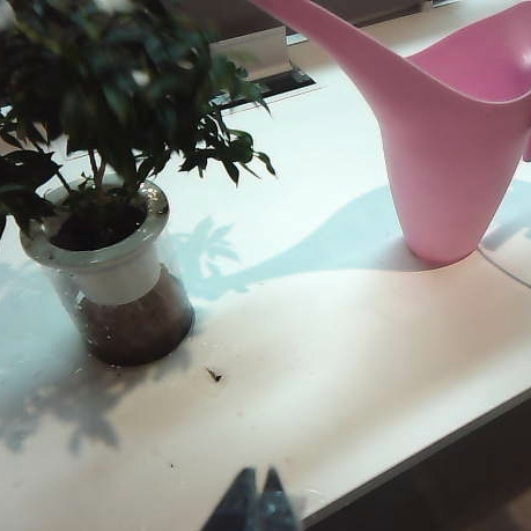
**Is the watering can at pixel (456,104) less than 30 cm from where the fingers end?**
nope

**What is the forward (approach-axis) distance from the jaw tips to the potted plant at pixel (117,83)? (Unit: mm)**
approx. 278 mm

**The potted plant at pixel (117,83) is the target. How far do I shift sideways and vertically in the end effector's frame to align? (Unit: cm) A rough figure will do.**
left: 11 cm / up: 3 cm

